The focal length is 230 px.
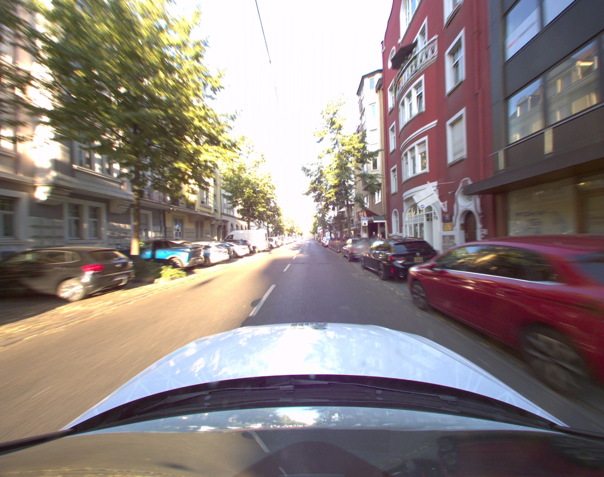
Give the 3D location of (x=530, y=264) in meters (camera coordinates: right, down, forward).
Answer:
(2.56, 0.31, 2.57)

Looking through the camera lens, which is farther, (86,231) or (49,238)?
(86,231)

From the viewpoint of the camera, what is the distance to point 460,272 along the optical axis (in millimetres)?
3528

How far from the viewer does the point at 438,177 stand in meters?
12.8

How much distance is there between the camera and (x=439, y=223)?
12.9 m

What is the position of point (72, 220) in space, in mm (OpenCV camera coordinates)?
(-12409, -849, 11972)

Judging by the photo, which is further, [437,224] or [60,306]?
[437,224]

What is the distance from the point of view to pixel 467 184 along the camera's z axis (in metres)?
10.5

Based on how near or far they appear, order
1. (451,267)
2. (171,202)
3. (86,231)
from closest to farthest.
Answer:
(451,267)
(86,231)
(171,202)

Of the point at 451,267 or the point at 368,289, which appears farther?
the point at 368,289

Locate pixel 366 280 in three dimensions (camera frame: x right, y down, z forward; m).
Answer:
(2.23, 1.56, 8.30)

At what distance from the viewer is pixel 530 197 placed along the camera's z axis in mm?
7728

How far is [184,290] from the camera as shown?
7455mm

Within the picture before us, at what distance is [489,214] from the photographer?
933 centimetres

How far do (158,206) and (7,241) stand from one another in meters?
8.45

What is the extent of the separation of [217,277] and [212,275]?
0.92 metres

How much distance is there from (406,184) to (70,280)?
1716 cm

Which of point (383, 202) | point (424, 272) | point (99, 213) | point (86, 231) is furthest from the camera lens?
point (383, 202)

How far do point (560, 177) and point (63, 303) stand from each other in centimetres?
1426

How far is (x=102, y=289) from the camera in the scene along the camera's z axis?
6521 millimetres

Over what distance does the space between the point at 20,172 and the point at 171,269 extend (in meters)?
7.82

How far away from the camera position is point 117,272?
6.89 metres

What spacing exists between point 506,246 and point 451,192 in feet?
33.1
